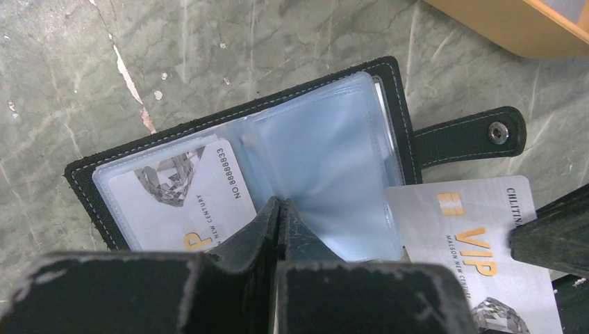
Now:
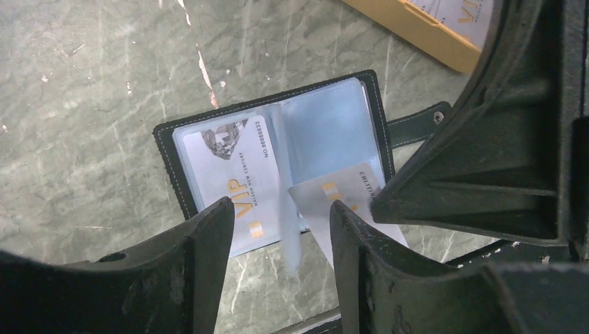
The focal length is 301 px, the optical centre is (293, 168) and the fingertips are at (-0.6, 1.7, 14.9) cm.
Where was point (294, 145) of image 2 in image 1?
[277, 177]
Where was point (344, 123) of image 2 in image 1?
[349, 141]
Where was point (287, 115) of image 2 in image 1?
[263, 136]
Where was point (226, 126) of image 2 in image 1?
[172, 160]
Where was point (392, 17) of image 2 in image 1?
out of view
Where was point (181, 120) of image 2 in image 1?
[103, 153]
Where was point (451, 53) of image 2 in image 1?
[514, 28]
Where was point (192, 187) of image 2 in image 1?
[133, 246]
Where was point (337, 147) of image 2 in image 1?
[341, 176]
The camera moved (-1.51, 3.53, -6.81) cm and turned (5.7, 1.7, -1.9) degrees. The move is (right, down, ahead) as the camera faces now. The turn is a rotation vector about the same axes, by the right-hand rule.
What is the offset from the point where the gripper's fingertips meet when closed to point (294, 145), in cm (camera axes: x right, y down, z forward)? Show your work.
Match in image 1: (277, 177)
Lens distortion: small
With the camera's turn undone = (277, 177) rotated by (-5.7, -1.7, 1.9) degrees = (267, 207)
Shift in y = 207 - 145 = 62 px
Pixels from centre = 207 - 168 = 39 px
Depth = (focal length × move down - pixels from centre × move ahead) / shift = (301 × 3.53 - 39 × (-6.81)) / 62 = (1062.53 - (-265.59)) / 62 = 1328.12 / 62 = 21.4 cm
Right of the camera = (x - centre x) × depth / focal length = (294 - 293) × 21.4 / 301 = 0.1 cm
Down from the camera = (y - centre y) × depth / focal length = (145 - 168) × 21.4 / 301 = -1.6 cm
From the fingertips = (right, down, depth) - fingertips = (0.1, -1.6, 21.4) - (-0.6, 1.7, 14.9) = (0.7, -3.3, 6.5) cm
Between the fingers? no
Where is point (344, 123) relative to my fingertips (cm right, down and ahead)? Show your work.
Match in image 1: (349, 141)
Lens distortion: small
With the camera's turn undone = (349, 141) rotated by (-5.7, -1.7, 1.9) degrees = (340, 173)
Shift in y = 173 - 123 = 50 px
Pixels from centre = 173 - 168 = 5 px
Depth = (focal length × move down - pixels from centre × move ahead) / shift = (301 × 3.53 - 5 × (-6.81)) / 50 = (1062.53 - (-34.05)) / 50 = 1096.58 / 50 = 21.9 cm
Right of the camera = (x - centre x) × depth / focal length = (344 - 293) × 21.9 / 301 = 3.7 cm
Down from the camera = (y - centre y) × depth / focal length = (123 - 168) × 21.9 / 301 = -3.3 cm
From the fingertips = (right, down, depth) - fingertips = (3.7, -3.3, 21.9) - (-0.6, 1.7, 14.9) = (4.3, -5.0, 7.0) cm
Between the fingers? no
